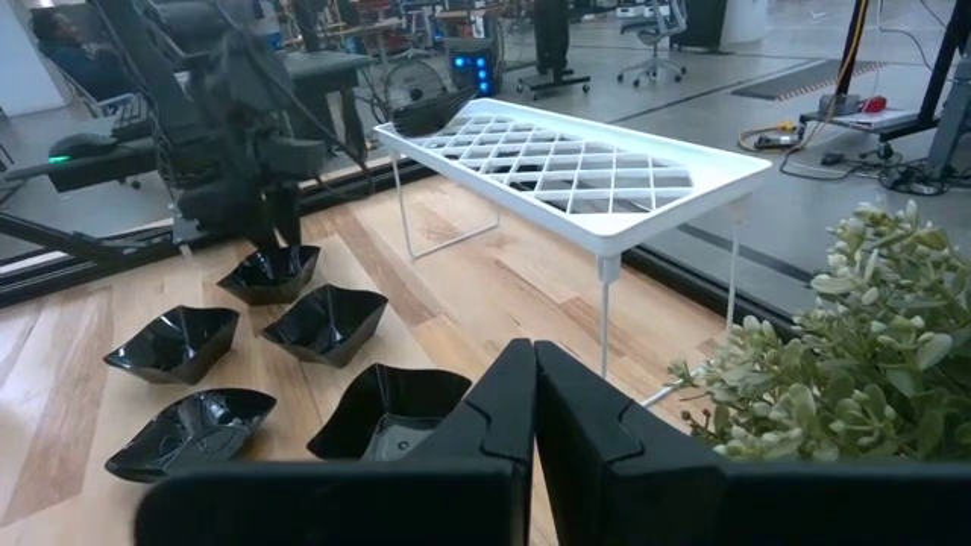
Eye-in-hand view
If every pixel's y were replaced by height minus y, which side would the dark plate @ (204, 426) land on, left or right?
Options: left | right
left
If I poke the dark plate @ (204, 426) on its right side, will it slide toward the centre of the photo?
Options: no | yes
no
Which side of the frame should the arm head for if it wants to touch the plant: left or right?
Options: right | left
right
